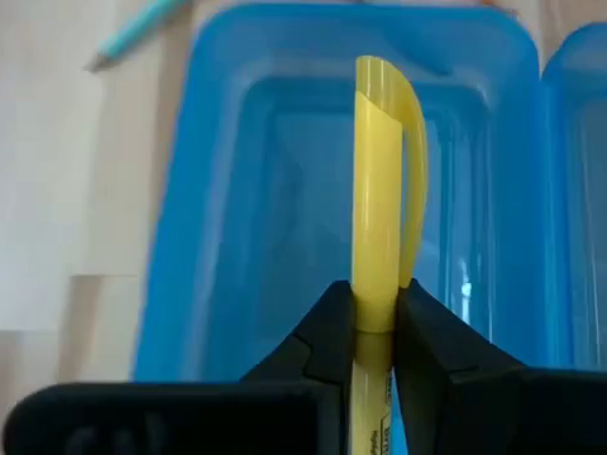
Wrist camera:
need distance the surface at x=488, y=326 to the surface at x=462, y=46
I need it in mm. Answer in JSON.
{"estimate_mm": 119}
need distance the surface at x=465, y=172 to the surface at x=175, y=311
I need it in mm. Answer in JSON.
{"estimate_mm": 138}
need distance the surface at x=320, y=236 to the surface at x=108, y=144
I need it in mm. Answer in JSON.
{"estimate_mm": 116}
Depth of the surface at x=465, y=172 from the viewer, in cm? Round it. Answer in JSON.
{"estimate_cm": 18}
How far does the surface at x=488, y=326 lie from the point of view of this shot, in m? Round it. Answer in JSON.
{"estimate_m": 0.16}
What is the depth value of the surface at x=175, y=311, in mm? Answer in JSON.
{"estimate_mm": 164}
